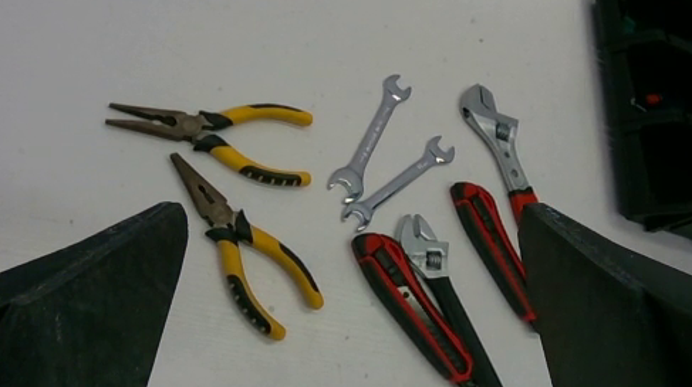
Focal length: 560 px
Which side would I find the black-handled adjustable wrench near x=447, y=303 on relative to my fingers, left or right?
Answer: Right
